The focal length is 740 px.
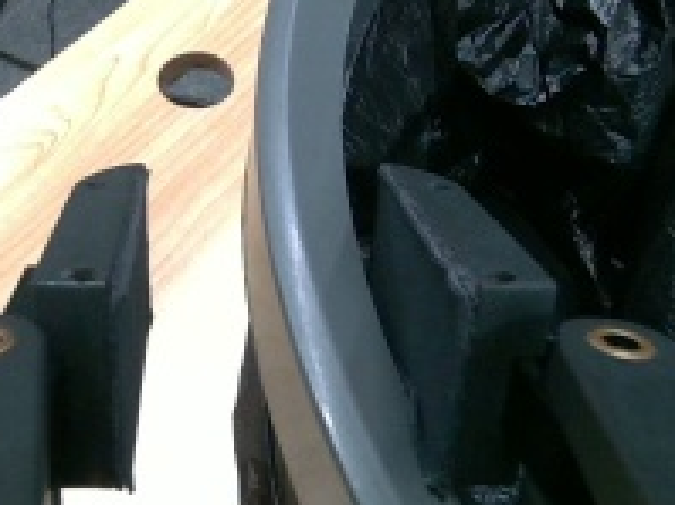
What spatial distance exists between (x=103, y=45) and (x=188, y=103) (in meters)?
0.07

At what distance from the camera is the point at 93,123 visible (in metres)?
0.44

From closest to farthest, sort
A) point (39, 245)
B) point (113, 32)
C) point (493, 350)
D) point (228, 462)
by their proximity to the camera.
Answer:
point (493, 350) → point (228, 462) → point (39, 245) → point (113, 32)

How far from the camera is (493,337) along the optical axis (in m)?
0.08

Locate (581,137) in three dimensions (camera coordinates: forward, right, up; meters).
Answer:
(0.193, 0.059, 0.029)

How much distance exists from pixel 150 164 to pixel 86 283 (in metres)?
0.36

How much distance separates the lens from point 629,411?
0.07 metres

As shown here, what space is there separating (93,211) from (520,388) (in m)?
0.06

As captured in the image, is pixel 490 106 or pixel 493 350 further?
pixel 490 106

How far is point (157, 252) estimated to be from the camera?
0.40 meters

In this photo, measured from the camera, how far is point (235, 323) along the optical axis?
1.259ft

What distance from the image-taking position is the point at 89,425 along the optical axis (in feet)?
0.27

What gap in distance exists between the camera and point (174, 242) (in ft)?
1.32

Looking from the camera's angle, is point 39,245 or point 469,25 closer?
point 469,25

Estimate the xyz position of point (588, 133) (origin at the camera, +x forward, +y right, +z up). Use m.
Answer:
(0.193, 0.060, 0.029)

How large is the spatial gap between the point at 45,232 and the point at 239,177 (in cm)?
11.6

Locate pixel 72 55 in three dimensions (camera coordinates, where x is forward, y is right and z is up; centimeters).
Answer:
(46.3, -17.4, 13.0)

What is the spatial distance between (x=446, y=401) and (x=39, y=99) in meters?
0.43

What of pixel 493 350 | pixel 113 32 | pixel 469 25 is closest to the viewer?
pixel 493 350

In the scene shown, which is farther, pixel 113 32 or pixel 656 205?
pixel 113 32

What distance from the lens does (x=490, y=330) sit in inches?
2.98

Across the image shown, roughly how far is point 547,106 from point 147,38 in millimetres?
356

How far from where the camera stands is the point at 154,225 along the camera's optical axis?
0.41 meters
